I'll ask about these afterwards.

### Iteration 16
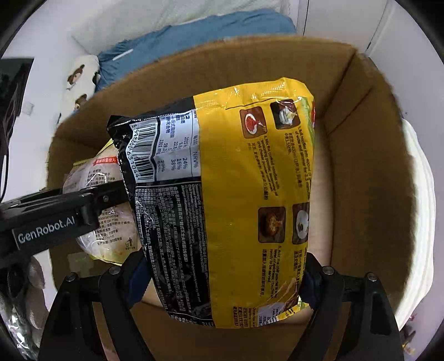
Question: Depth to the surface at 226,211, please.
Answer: 2.8 inches.


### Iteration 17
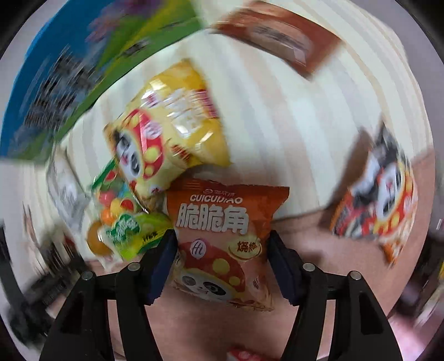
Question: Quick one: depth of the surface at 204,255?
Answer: 3.5 inches.


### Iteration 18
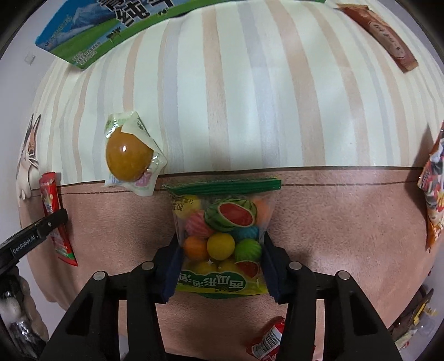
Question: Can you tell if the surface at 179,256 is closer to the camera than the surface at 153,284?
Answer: No.

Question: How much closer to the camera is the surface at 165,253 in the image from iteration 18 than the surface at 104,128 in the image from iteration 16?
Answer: 5.3 inches.

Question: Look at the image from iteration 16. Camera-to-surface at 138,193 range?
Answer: 3.0 inches.


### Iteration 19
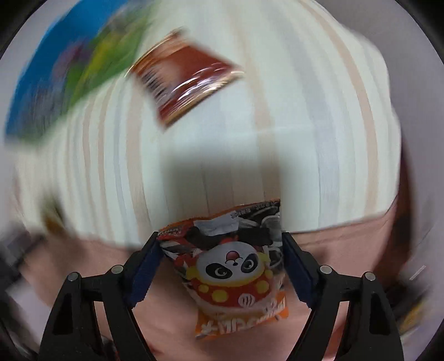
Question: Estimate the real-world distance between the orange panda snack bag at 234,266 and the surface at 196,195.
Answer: 2.3 inches.

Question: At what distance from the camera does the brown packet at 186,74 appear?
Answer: 4.7 inches.

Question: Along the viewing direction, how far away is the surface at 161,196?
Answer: 5.1 inches.


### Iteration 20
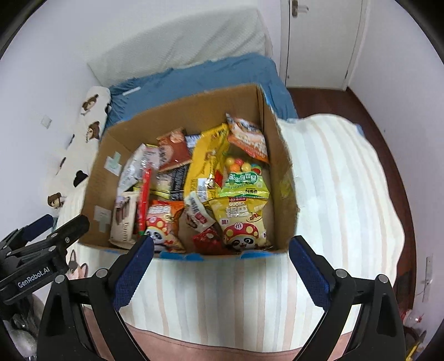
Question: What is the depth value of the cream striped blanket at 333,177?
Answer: 9.8 inches.

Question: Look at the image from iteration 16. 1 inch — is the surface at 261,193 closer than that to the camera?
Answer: No.

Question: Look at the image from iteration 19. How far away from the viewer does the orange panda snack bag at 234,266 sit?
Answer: 3.7 inches.

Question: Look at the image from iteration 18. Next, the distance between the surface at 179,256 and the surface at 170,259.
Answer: 0.3 inches.

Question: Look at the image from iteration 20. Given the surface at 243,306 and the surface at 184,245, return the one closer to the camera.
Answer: The surface at 243,306.

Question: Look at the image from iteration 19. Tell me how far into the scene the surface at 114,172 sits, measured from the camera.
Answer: 5.5 inches.

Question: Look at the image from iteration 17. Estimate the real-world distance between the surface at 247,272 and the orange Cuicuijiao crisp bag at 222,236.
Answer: 1.0 inches.

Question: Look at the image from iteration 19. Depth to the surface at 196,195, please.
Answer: 4.9 inches.

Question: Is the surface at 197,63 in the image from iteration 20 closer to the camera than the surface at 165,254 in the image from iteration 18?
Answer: No.

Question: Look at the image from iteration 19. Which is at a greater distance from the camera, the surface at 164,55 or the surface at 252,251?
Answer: The surface at 164,55.

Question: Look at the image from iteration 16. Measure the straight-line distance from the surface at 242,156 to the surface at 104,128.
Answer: 10.4 inches.

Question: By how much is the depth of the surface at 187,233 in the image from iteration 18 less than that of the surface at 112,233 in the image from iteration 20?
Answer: 7.7 inches.

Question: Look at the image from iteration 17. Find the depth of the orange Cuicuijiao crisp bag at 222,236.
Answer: 3.5 inches.

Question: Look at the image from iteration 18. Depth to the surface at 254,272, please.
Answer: 3.5 inches.

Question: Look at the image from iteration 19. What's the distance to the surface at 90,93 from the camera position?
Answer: 5.7 inches.

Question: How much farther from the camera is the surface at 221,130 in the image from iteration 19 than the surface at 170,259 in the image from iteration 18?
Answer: 1.4 inches.

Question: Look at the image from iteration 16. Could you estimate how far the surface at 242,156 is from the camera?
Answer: 2.8 inches.

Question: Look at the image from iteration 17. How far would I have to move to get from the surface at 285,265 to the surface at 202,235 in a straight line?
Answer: 1.9 inches.

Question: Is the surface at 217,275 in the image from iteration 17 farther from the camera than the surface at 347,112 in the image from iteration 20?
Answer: No.

